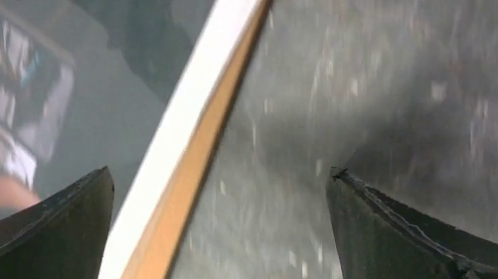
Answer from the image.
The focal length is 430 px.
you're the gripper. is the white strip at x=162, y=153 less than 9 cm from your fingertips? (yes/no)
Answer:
Yes
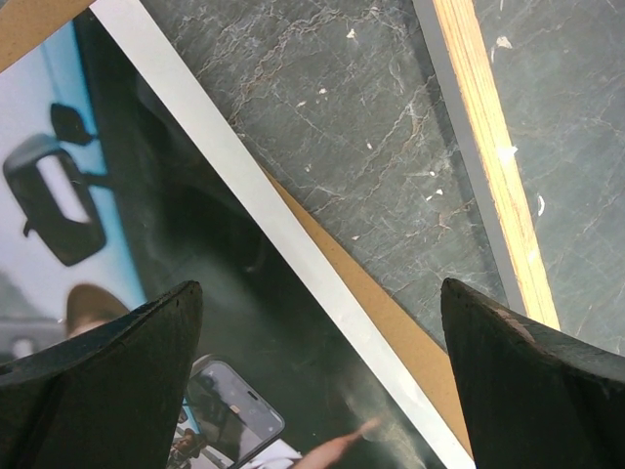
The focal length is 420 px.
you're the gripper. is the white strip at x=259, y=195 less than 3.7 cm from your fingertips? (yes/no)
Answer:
No
